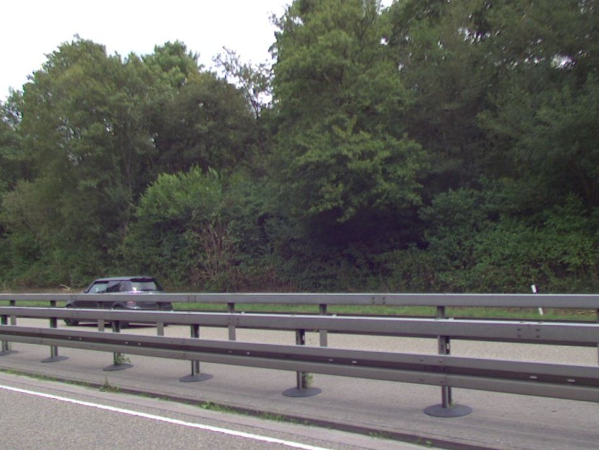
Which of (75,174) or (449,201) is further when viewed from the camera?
(75,174)

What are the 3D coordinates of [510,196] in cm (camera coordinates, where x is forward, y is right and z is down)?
(2470, 776, -100)

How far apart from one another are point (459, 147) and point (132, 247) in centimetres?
2192

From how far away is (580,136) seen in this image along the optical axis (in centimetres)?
2216

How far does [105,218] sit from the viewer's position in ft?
142

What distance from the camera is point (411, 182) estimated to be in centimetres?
2535

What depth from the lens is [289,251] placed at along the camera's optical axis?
1251 inches

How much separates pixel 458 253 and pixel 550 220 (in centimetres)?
346

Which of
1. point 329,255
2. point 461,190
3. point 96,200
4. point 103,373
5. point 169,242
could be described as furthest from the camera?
point 96,200

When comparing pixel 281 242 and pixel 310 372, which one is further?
pixel 281 242

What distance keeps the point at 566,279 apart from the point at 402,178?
6.83 metres

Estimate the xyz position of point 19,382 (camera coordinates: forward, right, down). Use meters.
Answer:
(10.37, -4.58, 2.49)

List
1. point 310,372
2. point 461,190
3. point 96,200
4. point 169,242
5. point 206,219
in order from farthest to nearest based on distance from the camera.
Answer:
point 96,200
point 169,242
point 206,219
point 461,190
point 310,372

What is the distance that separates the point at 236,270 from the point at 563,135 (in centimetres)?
1694

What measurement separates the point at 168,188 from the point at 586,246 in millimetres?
22356

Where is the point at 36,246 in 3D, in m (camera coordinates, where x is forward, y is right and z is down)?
(49.62, -20.28, 1.62)

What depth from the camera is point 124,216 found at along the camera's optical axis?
135ft

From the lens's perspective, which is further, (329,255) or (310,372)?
(329,255)

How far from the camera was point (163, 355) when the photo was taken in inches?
366

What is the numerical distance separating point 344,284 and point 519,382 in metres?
22.6

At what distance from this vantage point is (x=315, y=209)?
28.0 meters

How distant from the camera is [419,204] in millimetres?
25104

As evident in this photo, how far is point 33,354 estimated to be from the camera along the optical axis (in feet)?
43.3
